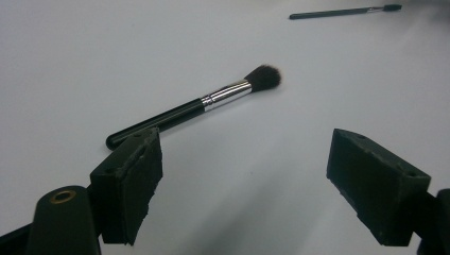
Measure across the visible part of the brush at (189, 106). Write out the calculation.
Real span ≈ 15.1 cm
Opposite edges: (106, 139), (278, 72)
Span in the image = √((278 − 106)² + (139 − 72)²) = 185 px
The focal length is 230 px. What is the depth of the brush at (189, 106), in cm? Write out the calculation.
Distance from the camera = focal length × real span / span in the image = 230 × 15.1 / 185 = 18.8 cm
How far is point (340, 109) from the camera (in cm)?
20.2
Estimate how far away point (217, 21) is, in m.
0.27
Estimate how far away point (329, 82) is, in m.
0.22
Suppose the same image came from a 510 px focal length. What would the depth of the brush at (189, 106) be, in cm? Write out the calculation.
Distance from the camera = focal length × real span / span in the image = 510 × 15.1 / 185 = 41.6 cm
